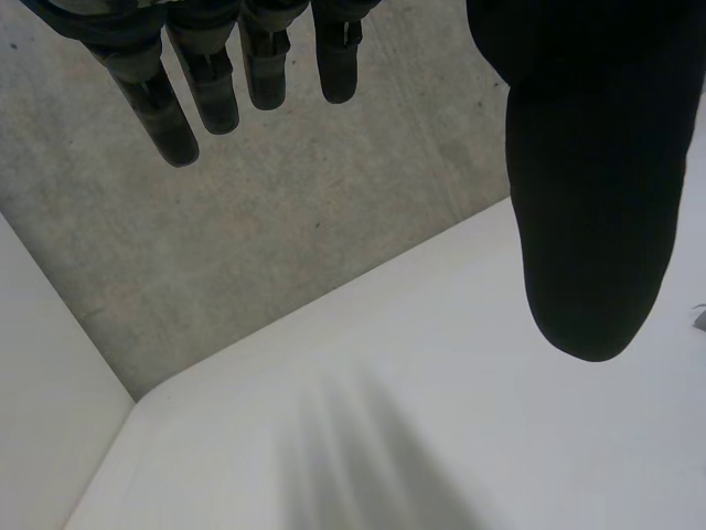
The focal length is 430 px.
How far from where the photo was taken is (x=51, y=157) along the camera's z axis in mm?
566

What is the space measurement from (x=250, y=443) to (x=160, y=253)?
31.6 centimetres

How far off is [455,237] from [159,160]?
1.432 feet

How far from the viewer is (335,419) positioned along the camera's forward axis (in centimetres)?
42.2

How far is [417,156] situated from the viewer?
26.09 inches

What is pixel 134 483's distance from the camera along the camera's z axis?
43.5 centimetres

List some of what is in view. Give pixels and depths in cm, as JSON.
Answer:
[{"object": "grey wall", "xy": [276, 221], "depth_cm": 63.9}]

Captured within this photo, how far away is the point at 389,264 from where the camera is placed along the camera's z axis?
66.9cm

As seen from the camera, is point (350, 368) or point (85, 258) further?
point (85, 258)

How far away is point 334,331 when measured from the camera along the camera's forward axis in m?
0.57

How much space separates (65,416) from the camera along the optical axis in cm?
48.0

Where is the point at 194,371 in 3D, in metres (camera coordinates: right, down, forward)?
(-0.232, 0.150, 0.629)

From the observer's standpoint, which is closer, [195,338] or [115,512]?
[115,512]

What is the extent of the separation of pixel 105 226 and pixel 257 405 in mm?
332

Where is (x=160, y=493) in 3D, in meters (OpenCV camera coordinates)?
(-0.184, 0.213, 0.408)

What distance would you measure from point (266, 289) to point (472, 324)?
1.067ft

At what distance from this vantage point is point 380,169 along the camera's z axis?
0.66m
